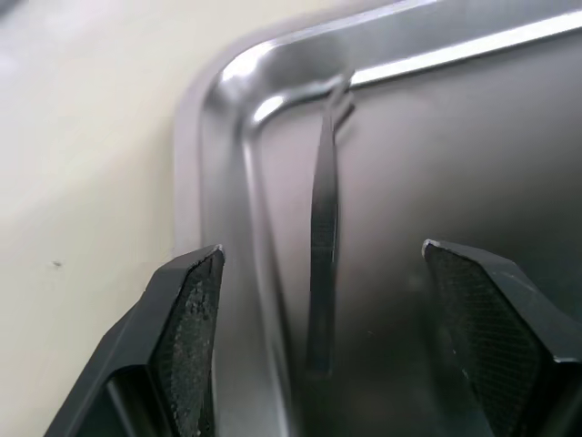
Q1. Camera-to-pixel x=263, y=206 range in centimeters? Answer in JSON.
A1. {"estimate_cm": 12.8}

Q2. From the camera's viewpoint, is pixel x=185, y=162 closer in than pixel x=365, y=277? Answer in JSON.
A2. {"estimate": false}

Q3. At what distance from the camera does pixel x=271, y=120 appear in centimeters? Answer in JSON.
A3. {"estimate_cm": 14.3}

Q4. In this picture, how far from the camera is pixel x=235, y=116 in centimeters? Answer in JSON.
A4. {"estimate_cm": 14.3}

Q5. How far back from the lens is pixel x=211, y=235 in centimeters? Answer in JSON.
A5. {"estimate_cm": 12.9}

Q6. If I'm looking through this camera, how far away is pixel x=193, y=246 in centimeters? Answer in JSON.
A6. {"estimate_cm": 12.3}

